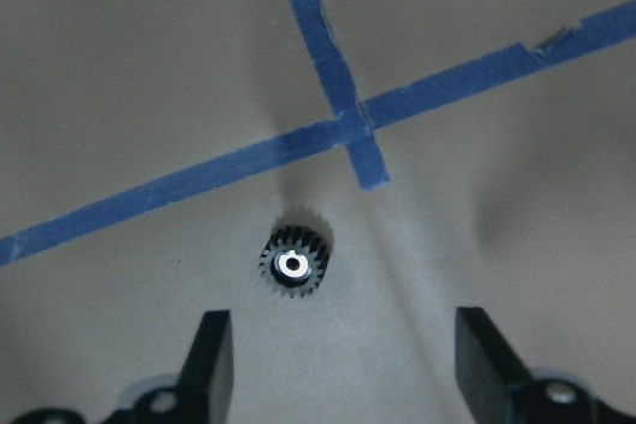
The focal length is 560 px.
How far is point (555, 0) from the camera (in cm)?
15.9
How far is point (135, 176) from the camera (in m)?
0.196
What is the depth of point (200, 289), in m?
0.201
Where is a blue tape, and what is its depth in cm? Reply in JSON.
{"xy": [368, 173], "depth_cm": 18.0}
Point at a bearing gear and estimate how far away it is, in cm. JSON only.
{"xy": [293, 257], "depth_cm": 18.9}
